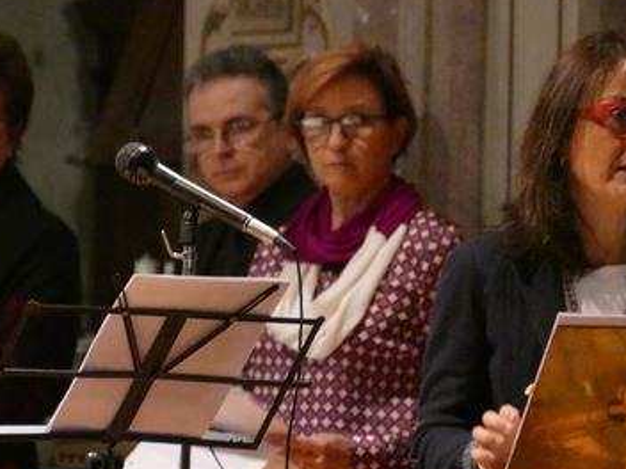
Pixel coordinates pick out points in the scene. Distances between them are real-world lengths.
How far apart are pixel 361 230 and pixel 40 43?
851cm

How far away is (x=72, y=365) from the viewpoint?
37.4 feet

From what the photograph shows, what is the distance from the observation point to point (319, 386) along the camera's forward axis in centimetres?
1006

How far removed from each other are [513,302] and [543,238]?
16cm

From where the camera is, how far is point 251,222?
335 inches

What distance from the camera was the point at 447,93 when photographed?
38.2 ft

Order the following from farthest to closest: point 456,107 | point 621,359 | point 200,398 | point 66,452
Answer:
point 66,452
point 456,107
point 200,398
point 621,359

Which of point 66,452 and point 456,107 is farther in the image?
point 66,452

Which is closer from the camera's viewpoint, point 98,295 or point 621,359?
point 621,359

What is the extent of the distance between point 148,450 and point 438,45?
5.42ft

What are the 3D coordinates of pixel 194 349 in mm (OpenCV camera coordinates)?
(-208, 202, 8324)

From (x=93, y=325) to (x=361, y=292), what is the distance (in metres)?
7.93

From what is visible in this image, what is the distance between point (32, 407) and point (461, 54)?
4.64ft

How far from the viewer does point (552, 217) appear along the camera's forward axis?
8.44 meters

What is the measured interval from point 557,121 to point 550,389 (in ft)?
4.22

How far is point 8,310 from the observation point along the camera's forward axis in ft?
37.2

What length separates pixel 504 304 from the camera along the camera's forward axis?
8.27m

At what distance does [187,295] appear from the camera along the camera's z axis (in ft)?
26.9

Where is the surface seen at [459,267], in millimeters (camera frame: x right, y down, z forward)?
(260, 58, 8373)

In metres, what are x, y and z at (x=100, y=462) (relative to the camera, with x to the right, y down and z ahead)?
(-0.39, 0.42, 8.66)

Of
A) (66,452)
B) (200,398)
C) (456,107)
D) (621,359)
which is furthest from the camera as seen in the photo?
(66,452)

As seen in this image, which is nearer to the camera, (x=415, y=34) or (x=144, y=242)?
(x=415, y=34)

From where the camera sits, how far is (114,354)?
27.0ft
